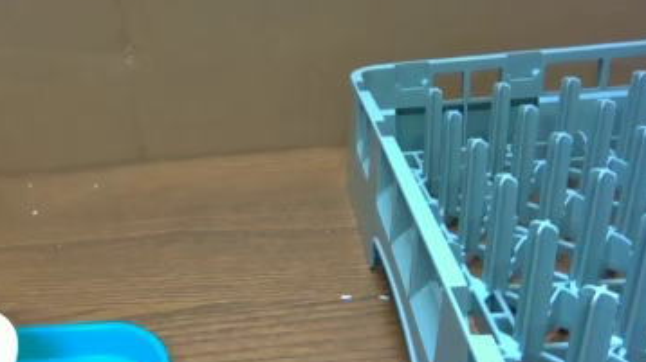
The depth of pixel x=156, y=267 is 45.1 centimeters.
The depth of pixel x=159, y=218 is 51.8 centimeters.
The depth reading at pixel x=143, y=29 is 56.2 centimeters.
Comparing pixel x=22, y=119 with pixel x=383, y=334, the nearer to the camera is pixel x=383, y=334.
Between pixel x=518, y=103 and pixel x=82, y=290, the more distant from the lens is pixel x=518, y=103.
